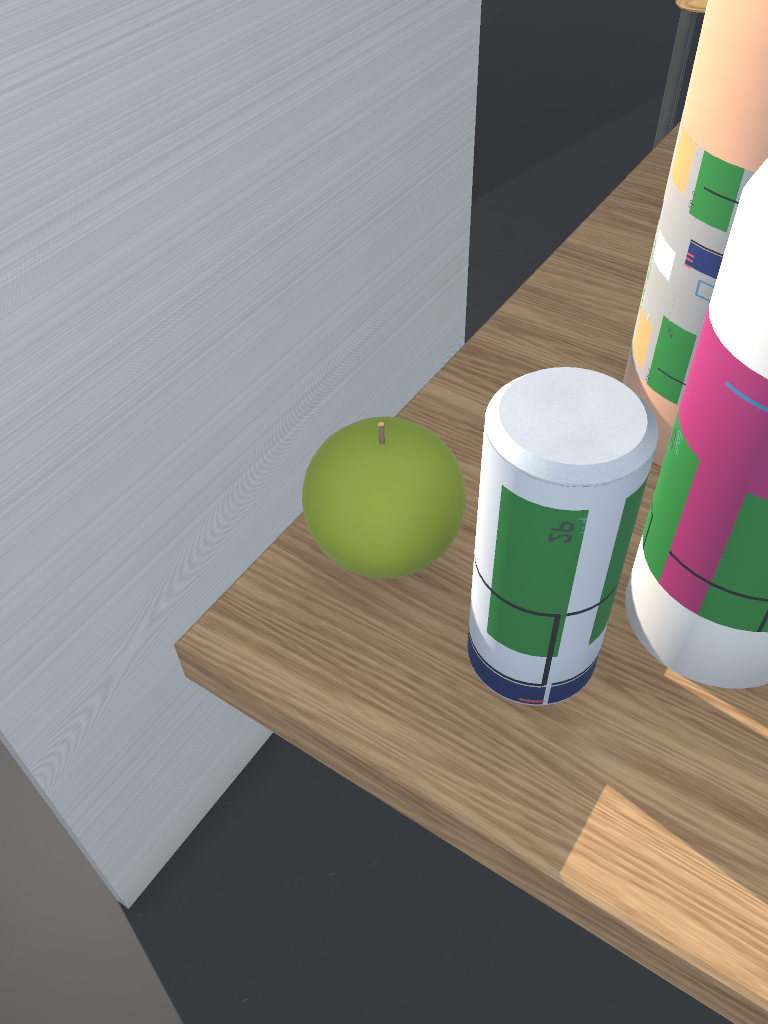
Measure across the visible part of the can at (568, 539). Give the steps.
Actual span ~ 5.1 cm
Edges: (477, 514), (625, 556)
Apparent span = sqrt((625 - 477)**2 + (556 - 514)**2) = 154 px
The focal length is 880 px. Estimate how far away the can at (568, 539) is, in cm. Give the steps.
Depth = focal length * actual span / apparent span = 880 * 5.1 / 154 = 29.1 cm
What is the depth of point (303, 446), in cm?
97.8
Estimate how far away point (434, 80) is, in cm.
90.3
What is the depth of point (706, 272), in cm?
36.3
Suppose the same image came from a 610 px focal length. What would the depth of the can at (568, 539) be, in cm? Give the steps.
Depth = focal length * actual span / apparent span = 610 * 5.1 / 154 = 20.2 cm
